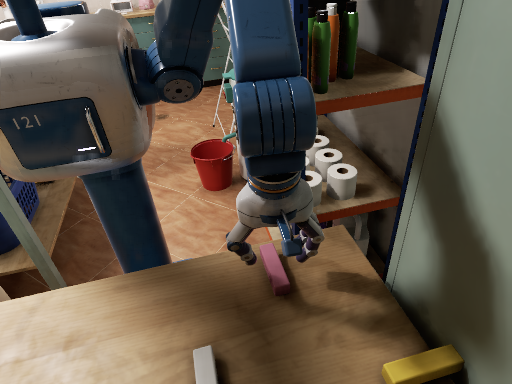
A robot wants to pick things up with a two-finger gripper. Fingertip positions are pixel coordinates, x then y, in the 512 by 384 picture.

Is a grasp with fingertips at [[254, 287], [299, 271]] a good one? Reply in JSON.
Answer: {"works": true}

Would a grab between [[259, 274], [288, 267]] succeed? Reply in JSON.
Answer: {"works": true}

